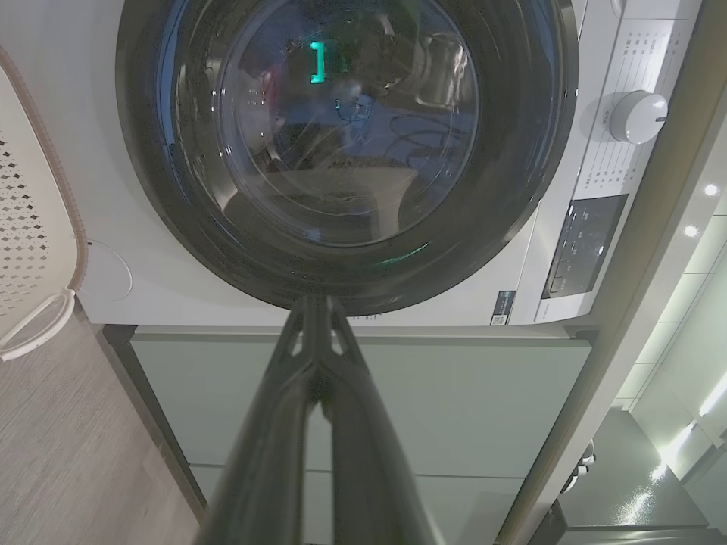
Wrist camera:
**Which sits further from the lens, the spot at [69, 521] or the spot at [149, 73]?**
In this photo, of the spot at [149, 73] and the spot at [69, 521], the more distant one is the spot at [69, 521].

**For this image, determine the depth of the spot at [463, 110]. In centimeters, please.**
By my estimate, the spot at [463, 110] is 42.3cm from the camera.

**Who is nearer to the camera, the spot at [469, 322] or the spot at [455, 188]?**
When the spot at [469, 322] and the spot at [455, 188] are compared by distance to the camera, the closer is the spot at [455, 188].

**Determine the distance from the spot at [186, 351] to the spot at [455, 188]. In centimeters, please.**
The direct distance between the spot at [186, 351] and the spot at [455, 188] works out to 51.4cm.

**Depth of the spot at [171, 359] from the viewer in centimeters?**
The distance from the camera to the spot at [171, 359] comes out to 64.2cm.

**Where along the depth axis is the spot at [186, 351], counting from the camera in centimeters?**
From the viewpoint of this photo, the spot at [186, 351] is 62.9cm away.

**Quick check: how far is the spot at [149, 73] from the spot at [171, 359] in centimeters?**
distance from the spot at [149, 73] to the spot at [171, 359] is roughly 47.9cm

